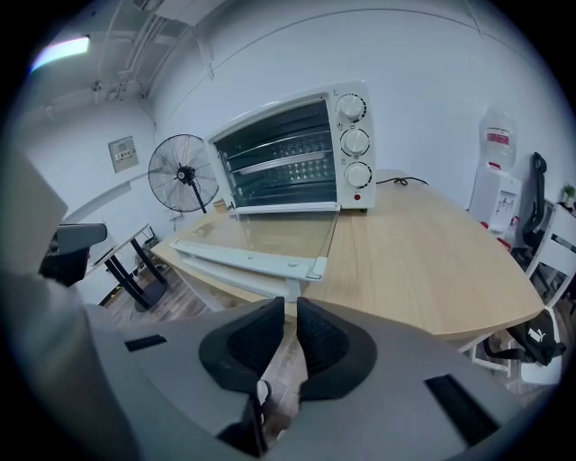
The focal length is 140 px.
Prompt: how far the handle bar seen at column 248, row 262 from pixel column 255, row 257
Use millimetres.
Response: 9mm.

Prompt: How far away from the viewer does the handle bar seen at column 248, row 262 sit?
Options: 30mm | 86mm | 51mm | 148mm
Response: 148mm

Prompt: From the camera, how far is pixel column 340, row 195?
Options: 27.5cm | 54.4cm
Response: 27.5cm

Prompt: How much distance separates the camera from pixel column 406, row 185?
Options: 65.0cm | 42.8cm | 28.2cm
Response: 42.8cm

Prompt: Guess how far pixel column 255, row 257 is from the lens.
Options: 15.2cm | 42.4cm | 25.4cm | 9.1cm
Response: 15.2cm

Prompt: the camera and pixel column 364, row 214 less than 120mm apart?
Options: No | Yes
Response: No

